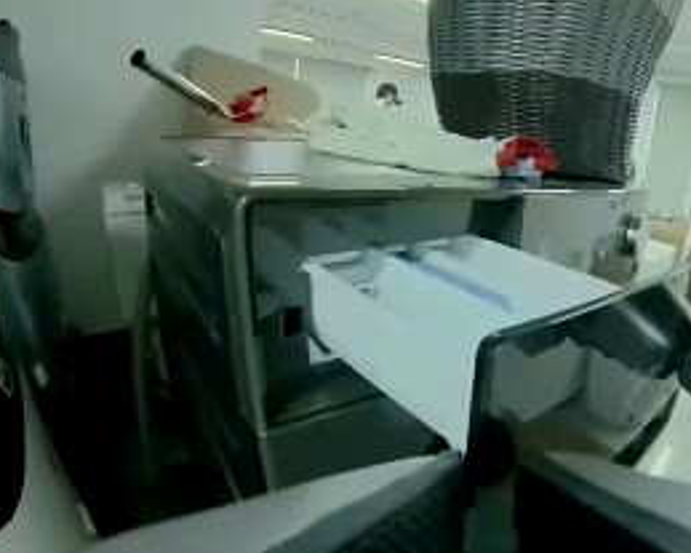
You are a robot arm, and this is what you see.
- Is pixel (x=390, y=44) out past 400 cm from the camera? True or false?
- true
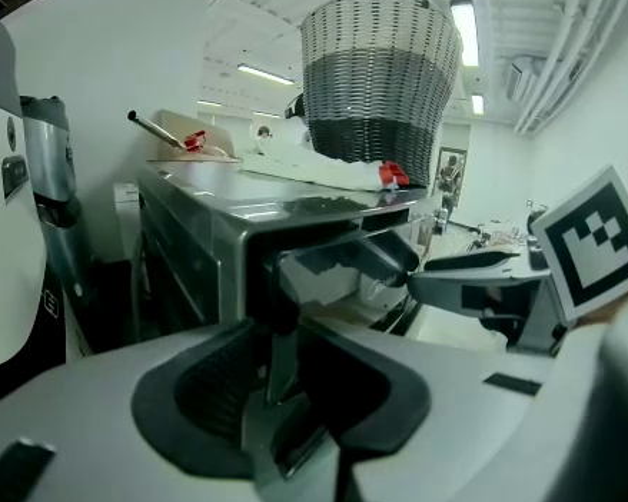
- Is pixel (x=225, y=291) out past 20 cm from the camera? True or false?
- false
